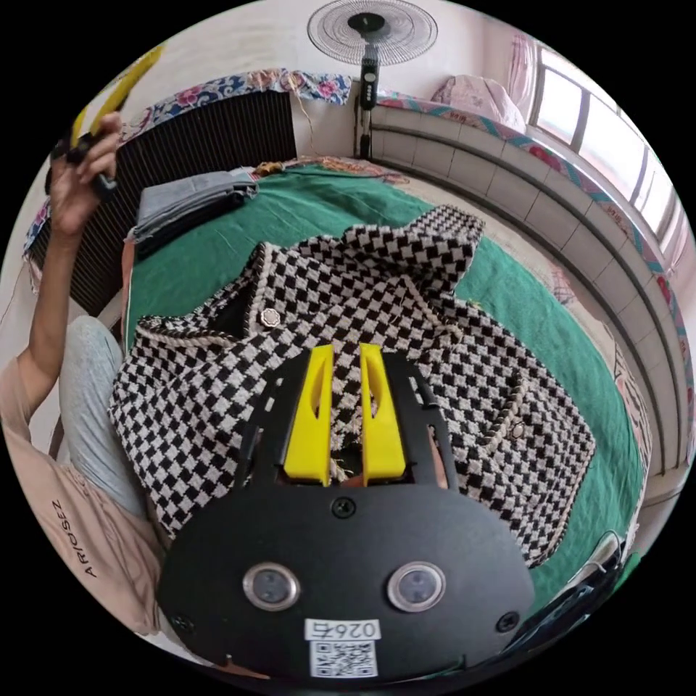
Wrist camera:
From the viewpoint, the spot at pixel [182, 312] is farther than the spot at pixel [208, 333] by approximately 142 mm.
Measured point to point, the spot at pixel [467, 376] and the spot at pixel [465, 228] are 452 mm apart.
Ranking the spot at pixel [465, 228] and the spot at pixel [467, 376] by depth, the farther comes out as the spot at pixel [465, 228].
A string stretched from the spot at pixel [208, 333] to the spot at pixel [223, 230] would measure 507 mm.
The 3D distance between the spot at pixel [420, 328] and the spot at pixel [391, 286] comes to 86 mm.
By my estimate, the spot at pixel [420, 328] is 294 mm from the camera.
By my estimate, the spot at pixel [223, 230] is 512 mm from the camera.
The camera is separated from the spot at pixel [391, 286] by 320 mm.
